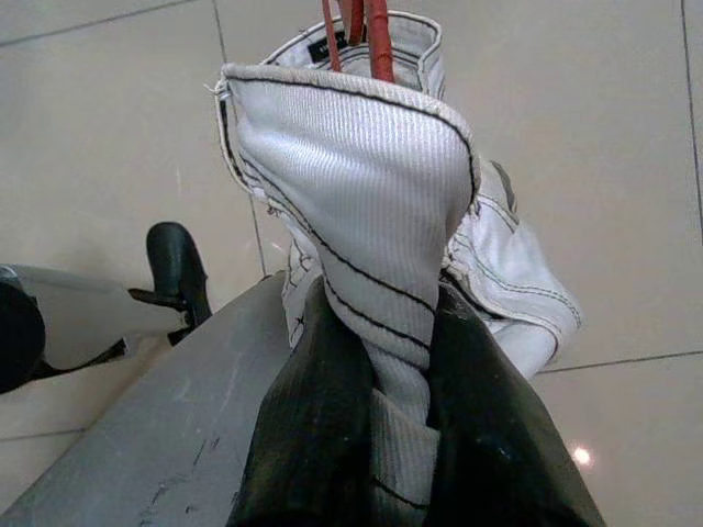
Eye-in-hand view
**distance from camera to point column 105, row 349, in mm? Digits only.**
405

**What's the as-the-crow-flies distance from the white ribbed garment at column 363, row 198 to point column 660, row 101, in mm? Digits only.**
656

**Is the white ribbed garment at column 363, row 198 nearer to the point the photo was taken from than point column 644, row 87? True or false?**
true

**Need depth of point column 342, row 102 from the camera. In mm, please. Digits only.**
60

**checking depth order, point column 171, row 76 or point column 129, row 328 nearer the camera?**
point column 129, row 328

**Let me know the depth of point column 212, row 258. In mm, please. Digits only.**
614

**What depth would a depth sensor at the camera report for point column 660, row 101, in mm? Digits only.**
556

**Roughly how far is point column 171, row 76 from point column 105, row 349 in the actual scene, in mm? Digits only.**
374

